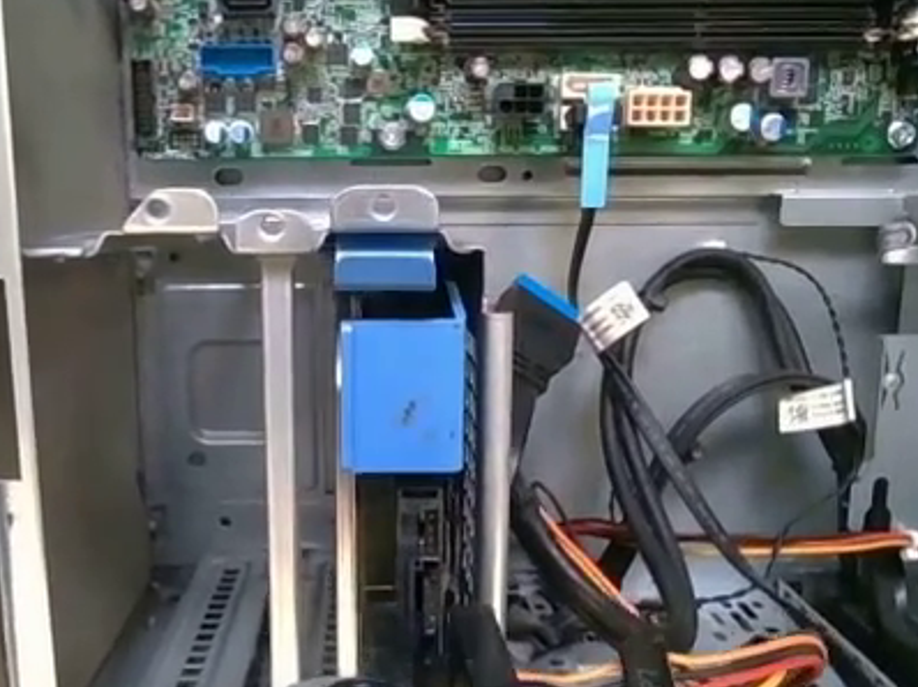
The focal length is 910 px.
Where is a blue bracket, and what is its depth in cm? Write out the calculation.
Location: (374, 263)
Edges: (335, 263), (434, 263)
Span in pixels = 434 - 335 = 99 px
Physical span ≈ 1.6 cm
Depth = focal length * physical span / span in pixels = 910 * 1.6 / 99 = 14.7 cm
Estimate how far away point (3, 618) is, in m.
0.15
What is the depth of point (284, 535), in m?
0.16
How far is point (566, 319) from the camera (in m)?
0.25
